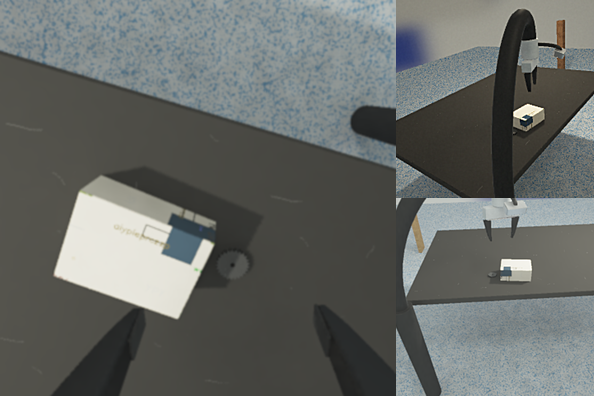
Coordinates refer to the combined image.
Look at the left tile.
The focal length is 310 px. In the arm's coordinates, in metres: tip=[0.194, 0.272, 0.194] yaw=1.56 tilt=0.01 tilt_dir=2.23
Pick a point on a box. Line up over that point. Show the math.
Box: at (135, 246)
Spot straight below the gripper: (224, 186)
Gap right in the image ≈ -0.095 m
Gap up in the image ≈ -0.047 m
Image right, in the arm's axes = (cos(yaw), sin(yaw)) = (cos(1.56), sin(1.56)) = (0.011, 1.000)
Image up, in the arm's axes = (-sin(yaw), cos(yaw)) = (-1.000, 0.011)
Move = gap right × image right + gap up × image up = -0.095 × (0.011, 1.000) + (-0.047) × (-1.000, 0.011) = (0.046, -0.096) m
Target = tip + move = (0.194, 0.272) + (0.046, -0.096) = (0.240, 0.176) m
Distance to move = √(0.046² + (-0.096)²) = 0.106 m
Lined up before the move (within 0.02 m)? 0.106 ≥ 0.02, so no
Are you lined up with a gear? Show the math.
Gear: at (234, 259)
Spot straight below the gripper: (224, 186)
Gap right in the image ≈ 0.011 m
Gap up in the image ≈ -0.095 m
Image right, in the arm's axes = (cos(yaw), sin(yaw)) = (cos(1.56), sin(1.56)) = (0.011, 1.000)
Image up, in the arm's axes = (-sin(yaw), cos(yaw)) = (-1.000, 0.011)
Move = gap right × image right + gap up × image up = 0.011 × (0.011, 1.000) + (-0.095) × (-1.000, 0.011) = (0.095, 0.010) m
Target = tip + move = (0.194, 0.272) + (0.095, 0.010) = (0.289, 0.282) m
Distance to move = √(0.095² + 0.010²) = 0.096 m
Lined up (within 0.02 m)? 0.096 ≥ 0.02, so no
